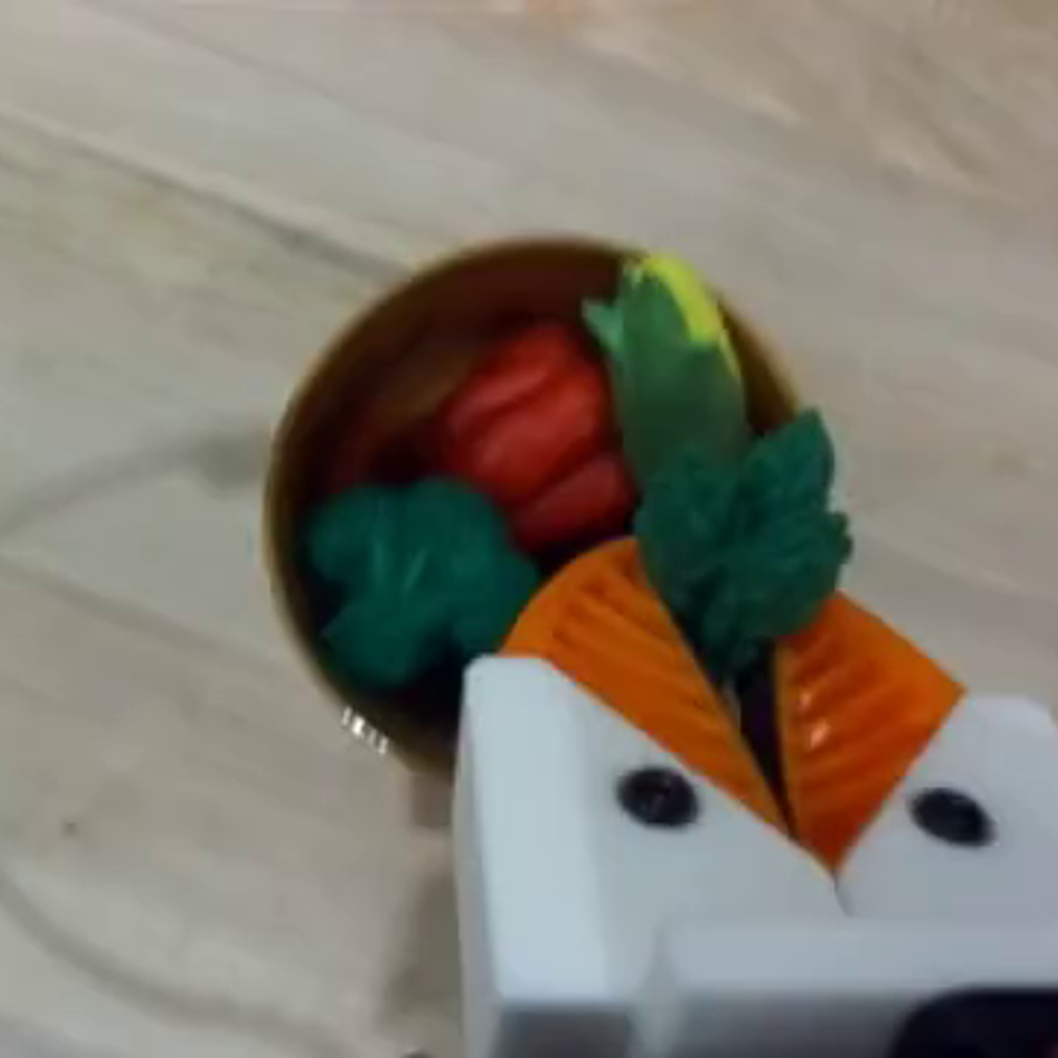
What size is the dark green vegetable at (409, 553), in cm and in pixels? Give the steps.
Real span ≈ 4.7 cm
Edges: (385, 489), (449, 657)
Span in pixels = sqrt((449 - 385)^2 + (657 - 489)^2) = 180 px
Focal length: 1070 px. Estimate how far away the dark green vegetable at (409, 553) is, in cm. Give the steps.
Depth = focal length * real span / span in pixels = 1070 * 4.7 / 180 = 27.9 cm
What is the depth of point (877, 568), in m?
0.36
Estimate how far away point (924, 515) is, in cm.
36.2
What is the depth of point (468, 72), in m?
0.36
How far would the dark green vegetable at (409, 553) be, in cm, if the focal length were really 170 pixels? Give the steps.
Depth = focal length * real span / span in pixels = 170 * 4.7 / 180 = 4.4 cm
